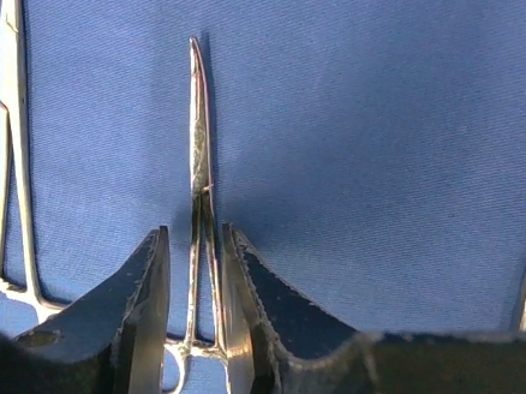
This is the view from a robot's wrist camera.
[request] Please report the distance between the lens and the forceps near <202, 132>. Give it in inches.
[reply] 5.6 inches
